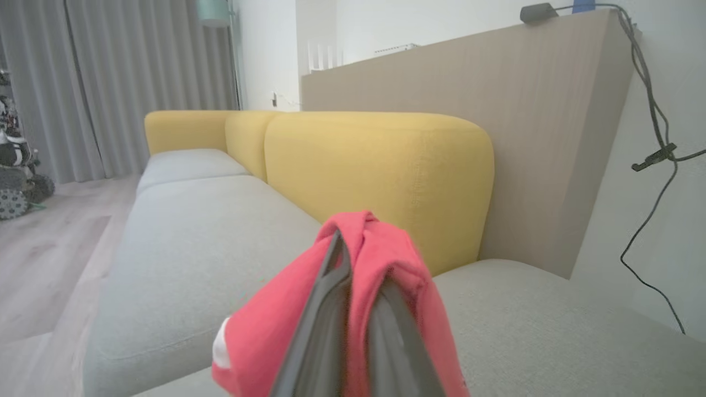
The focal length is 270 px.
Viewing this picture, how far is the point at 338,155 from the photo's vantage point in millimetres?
798

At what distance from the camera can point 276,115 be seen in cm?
143.8

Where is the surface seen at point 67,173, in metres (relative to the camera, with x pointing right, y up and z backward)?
(-2.846, 0.375, -2.548)

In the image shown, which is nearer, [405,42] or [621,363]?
[621,363]

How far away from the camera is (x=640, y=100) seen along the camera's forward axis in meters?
0.62

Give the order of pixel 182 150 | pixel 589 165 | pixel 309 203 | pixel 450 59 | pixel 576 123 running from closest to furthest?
pixel 576 123 < pixel 589 165 < pixel 450 59 < pixel 309 203 < pixel 182 150

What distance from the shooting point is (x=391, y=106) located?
1.03 meters

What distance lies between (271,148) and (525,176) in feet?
3.58

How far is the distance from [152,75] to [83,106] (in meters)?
0.70

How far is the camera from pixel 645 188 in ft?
2.09

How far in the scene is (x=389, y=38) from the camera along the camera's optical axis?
1.34 m

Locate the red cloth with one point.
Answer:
(386, 259)

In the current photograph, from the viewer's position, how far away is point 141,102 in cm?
272.4

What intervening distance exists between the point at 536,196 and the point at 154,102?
350.6 cm

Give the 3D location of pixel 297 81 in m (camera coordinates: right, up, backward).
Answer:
(-0.350, 0.819, -1.692)

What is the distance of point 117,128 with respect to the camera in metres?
2.68

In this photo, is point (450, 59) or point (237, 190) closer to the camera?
point (450, 59)

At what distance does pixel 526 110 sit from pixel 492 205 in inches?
9.97
